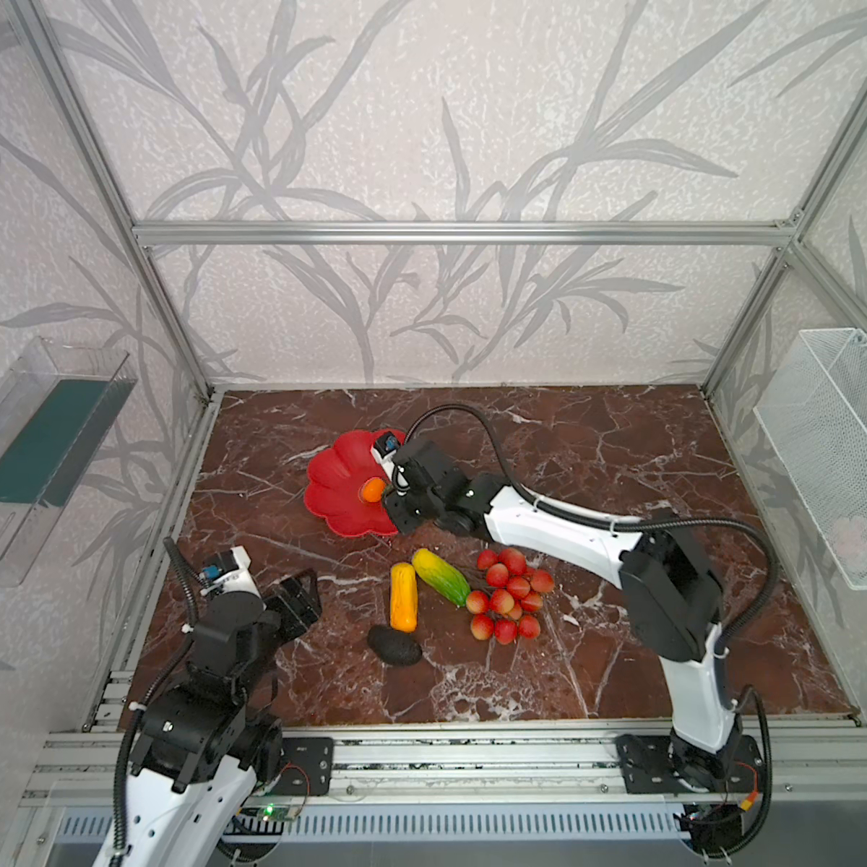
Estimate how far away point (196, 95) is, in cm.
80.6
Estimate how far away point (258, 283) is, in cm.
106.3
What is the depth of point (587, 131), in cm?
85.6
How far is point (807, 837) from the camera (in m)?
0.711
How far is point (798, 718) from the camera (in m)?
0.823
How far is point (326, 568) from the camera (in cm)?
95.7
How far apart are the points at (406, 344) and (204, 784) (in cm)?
87.9
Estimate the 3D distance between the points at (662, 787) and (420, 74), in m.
1.081
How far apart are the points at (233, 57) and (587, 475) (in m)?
0.929
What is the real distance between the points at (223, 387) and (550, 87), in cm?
91.7
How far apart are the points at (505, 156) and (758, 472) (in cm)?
81.9
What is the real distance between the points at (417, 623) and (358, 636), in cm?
10.0
